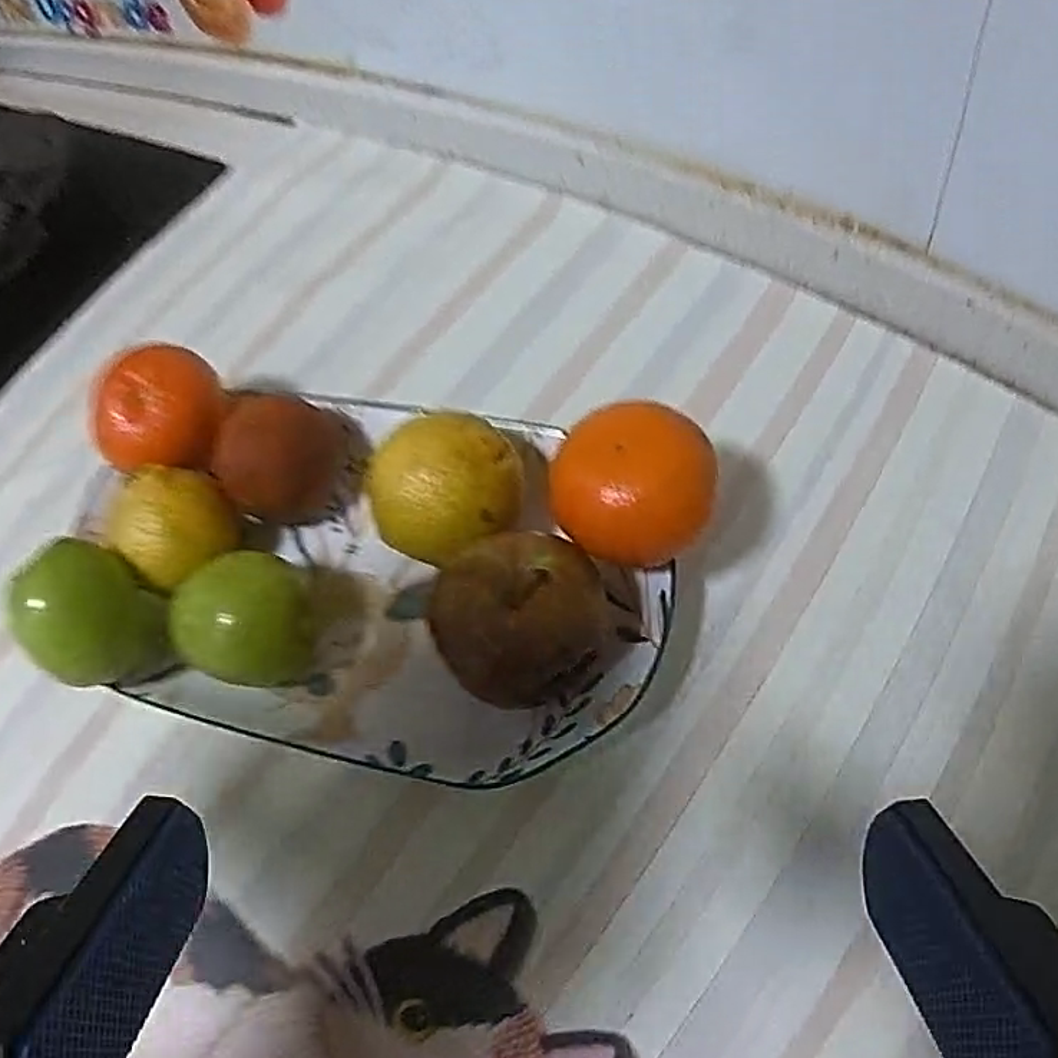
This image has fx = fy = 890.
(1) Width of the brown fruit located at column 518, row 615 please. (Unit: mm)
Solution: 61
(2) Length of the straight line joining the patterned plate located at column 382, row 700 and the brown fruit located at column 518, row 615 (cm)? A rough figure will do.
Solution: 8
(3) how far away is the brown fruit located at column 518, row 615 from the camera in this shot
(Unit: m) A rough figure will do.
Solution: 0.30
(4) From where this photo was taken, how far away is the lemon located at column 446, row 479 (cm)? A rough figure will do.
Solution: 33
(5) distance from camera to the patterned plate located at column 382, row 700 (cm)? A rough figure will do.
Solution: 35
